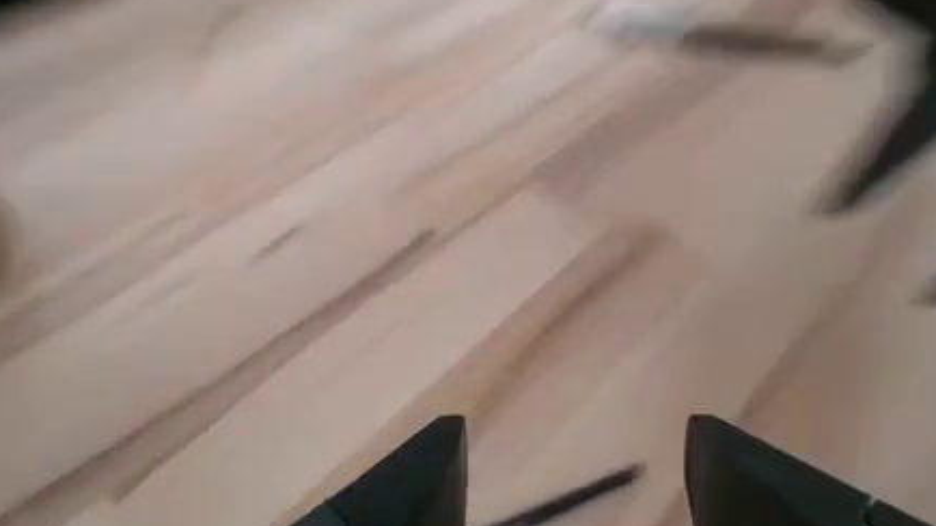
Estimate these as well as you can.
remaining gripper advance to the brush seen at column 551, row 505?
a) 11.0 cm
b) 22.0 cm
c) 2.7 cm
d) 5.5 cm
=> a)
